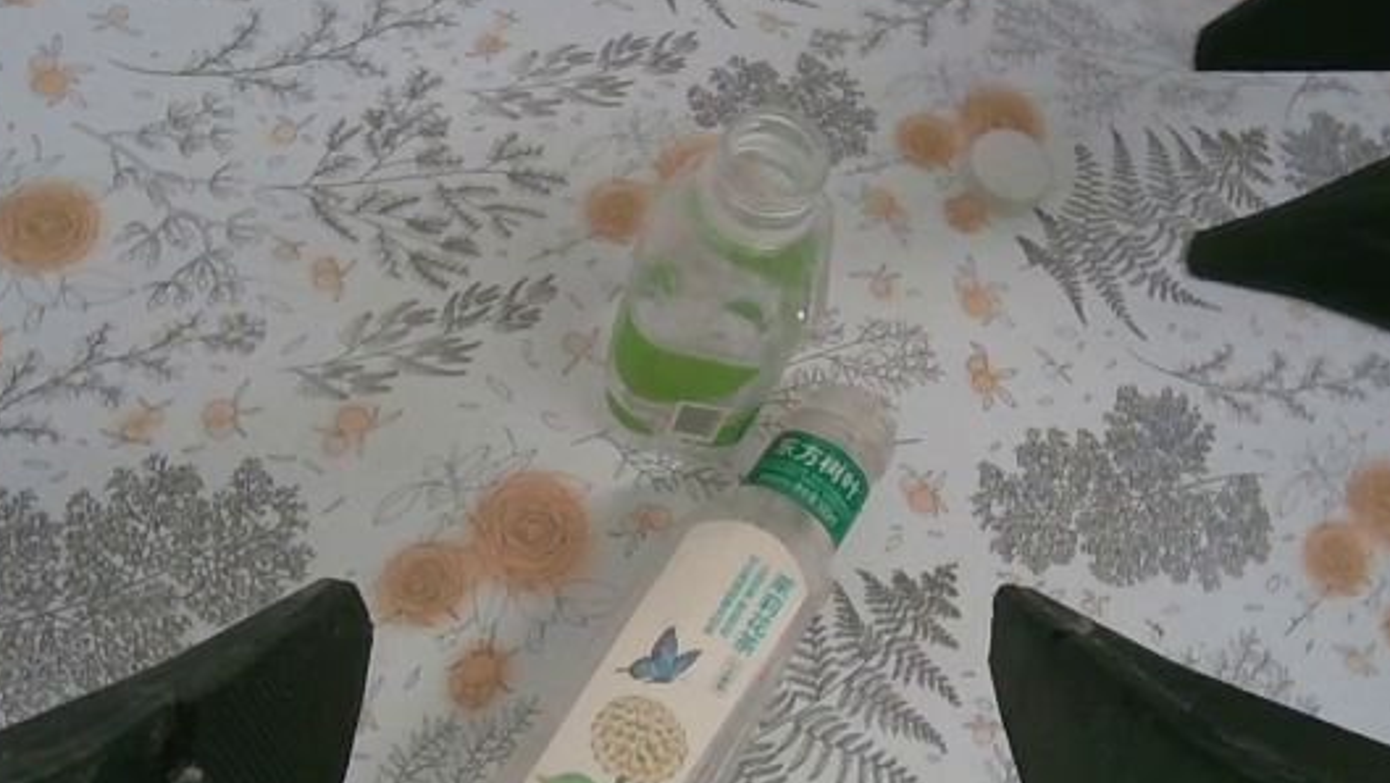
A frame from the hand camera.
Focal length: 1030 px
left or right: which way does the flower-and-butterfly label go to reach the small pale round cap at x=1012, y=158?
Right

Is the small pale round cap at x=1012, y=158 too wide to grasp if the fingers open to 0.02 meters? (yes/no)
Yes

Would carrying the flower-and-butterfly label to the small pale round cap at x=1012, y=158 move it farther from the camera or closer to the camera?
Farther

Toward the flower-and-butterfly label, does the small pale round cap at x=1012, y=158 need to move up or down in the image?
Down

